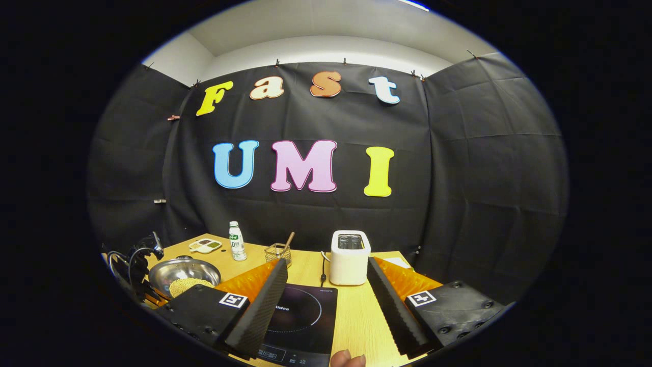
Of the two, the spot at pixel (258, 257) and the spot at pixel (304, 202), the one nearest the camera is the spot at pixel (258, 257).
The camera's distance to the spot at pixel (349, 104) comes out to ninety-three centimetres.
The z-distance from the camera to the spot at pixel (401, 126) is ninety-two centimetres.
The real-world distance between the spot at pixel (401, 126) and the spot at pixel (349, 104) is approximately thirty-seven centimetres.
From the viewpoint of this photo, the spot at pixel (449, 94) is seventy-two centimetres away.
